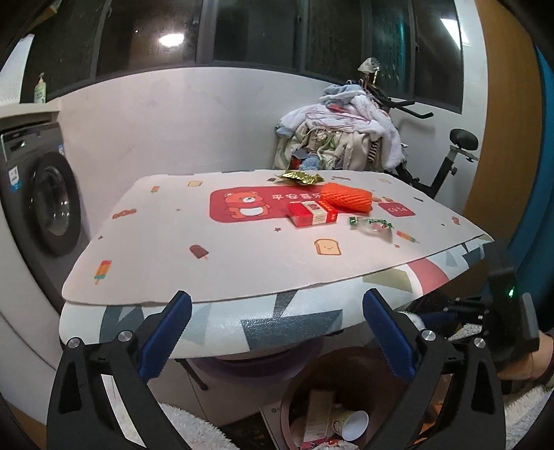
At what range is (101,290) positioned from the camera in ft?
0.71

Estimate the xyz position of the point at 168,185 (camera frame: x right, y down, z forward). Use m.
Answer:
(-0.307, -0.129, 0.549)

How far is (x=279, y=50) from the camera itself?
1.20 metres

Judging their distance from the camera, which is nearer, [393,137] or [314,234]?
[314,234]

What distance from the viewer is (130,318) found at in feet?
0.64

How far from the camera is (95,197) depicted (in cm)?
92.1

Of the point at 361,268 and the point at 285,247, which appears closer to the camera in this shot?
the point at 361,268

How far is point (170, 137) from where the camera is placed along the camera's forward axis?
102.8 cm

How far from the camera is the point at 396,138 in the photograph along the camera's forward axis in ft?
3.13

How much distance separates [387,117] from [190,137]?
1140mm

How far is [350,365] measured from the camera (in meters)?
0.35

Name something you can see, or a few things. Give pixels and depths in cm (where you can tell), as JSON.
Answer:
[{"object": "red box", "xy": [311, 214], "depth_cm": 38.9}, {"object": "washing machine", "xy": [41, 204]}, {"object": "table", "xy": [207, 263], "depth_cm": 29.2}, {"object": "green-and-clear wrapper", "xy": [372, 222]}, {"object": "gold wrapper", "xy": [299, 177], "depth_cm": 57.8}, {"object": "bin", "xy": [287, 405], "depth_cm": 24.5}]

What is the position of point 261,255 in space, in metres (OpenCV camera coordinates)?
(-0.021, 0.039, 0.315)

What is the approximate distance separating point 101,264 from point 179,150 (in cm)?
102.9

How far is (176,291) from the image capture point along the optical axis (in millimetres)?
241

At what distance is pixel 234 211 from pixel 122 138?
1.00 m

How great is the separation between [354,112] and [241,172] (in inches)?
34.12

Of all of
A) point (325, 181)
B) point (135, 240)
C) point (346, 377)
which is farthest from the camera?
point (325, 181)
